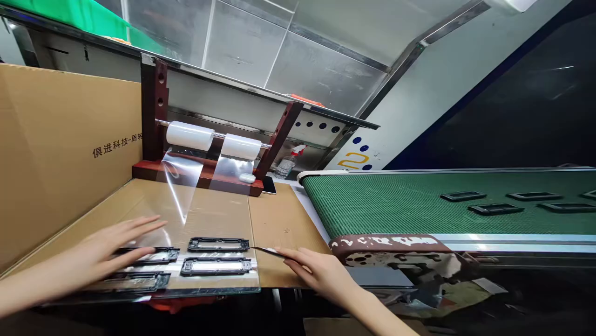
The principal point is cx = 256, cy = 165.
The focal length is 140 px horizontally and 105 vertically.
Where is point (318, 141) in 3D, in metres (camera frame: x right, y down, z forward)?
(0.302, -0.155, 0.702)

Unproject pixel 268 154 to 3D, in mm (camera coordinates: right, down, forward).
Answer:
(40, -48, 466)

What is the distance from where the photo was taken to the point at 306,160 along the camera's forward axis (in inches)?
29.88

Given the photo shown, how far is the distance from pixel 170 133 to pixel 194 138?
0.06 m

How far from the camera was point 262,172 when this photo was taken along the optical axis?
1.645ft

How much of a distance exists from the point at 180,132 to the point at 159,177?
17.1 cm

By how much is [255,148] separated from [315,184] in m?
0.30

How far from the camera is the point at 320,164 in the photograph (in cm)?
75.4

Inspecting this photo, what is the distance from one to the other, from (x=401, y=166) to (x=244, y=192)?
99.1 cm

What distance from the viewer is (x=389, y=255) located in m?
0.28

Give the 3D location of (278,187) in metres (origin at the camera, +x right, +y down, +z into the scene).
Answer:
(0.096, 0.123, 0.625)

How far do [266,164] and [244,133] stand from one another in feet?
1.19

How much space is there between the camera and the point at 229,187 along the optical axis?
0.46m

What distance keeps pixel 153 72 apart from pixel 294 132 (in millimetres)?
541

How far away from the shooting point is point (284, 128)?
42.0 cm

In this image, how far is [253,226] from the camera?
38.6cm

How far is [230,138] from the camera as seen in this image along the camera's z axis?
43.2cm

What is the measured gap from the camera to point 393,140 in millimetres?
727
